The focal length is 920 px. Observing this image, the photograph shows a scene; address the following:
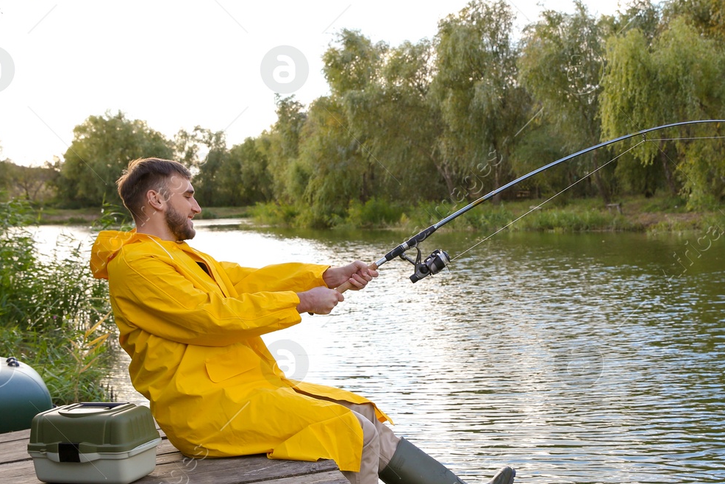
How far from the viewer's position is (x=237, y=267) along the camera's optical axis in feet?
12.5

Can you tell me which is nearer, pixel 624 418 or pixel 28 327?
pixel 624 418

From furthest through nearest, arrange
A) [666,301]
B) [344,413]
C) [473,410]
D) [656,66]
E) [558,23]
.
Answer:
[558,23] > [656,66] > [666,301] > [473,410] > [344,413]

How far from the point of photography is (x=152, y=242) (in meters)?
3.35

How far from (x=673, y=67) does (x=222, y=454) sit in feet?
71.1

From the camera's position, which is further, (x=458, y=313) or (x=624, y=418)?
(x=458, y=313)

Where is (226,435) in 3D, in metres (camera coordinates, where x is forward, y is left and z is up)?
(3.33, 0.48, -0.69)

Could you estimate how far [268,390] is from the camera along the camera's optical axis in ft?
10.6

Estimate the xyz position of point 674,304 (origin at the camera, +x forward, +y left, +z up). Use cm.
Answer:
(1228, -427, -85)

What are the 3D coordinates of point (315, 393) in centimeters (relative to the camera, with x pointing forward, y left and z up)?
(347, 17, -56)

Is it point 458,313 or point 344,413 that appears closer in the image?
point 344,413

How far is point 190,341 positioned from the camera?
324cm

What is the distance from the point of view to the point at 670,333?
10.3 metres

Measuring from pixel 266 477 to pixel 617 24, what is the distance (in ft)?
85.7

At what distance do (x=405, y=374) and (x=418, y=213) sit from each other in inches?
928

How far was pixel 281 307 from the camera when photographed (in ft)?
10.4

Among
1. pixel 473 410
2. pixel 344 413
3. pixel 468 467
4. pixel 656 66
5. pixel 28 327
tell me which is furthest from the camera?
pixel 656 66

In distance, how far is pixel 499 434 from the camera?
6.74m

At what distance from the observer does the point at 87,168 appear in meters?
33.8

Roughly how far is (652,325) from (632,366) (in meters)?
2.28

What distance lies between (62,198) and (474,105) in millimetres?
18065

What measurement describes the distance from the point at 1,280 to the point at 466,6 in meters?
23.8

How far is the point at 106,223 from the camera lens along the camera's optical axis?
1025 centimetres
